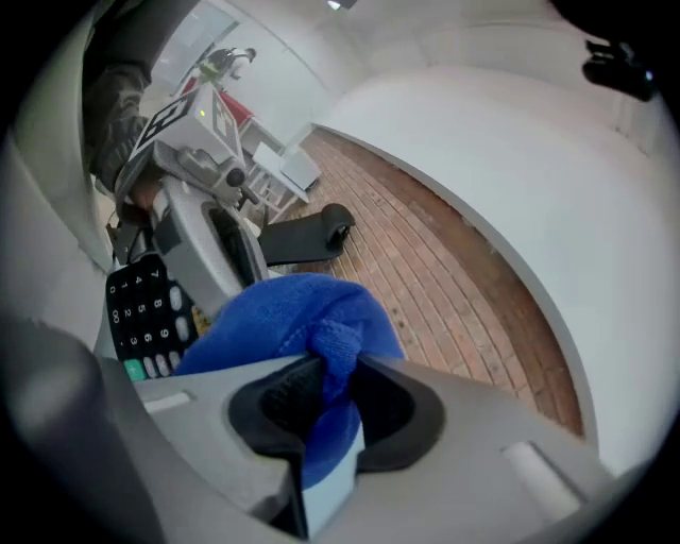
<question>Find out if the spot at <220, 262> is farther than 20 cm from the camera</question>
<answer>No</answer>
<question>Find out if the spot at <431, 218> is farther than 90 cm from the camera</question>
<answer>No</answer>
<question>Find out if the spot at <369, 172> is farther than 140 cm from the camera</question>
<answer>No</answer>
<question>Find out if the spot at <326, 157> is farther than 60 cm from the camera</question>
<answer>Yes</answer>
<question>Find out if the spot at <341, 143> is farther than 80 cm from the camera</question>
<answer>Yes</answer>
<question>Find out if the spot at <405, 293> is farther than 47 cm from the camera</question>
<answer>Yes</answer>
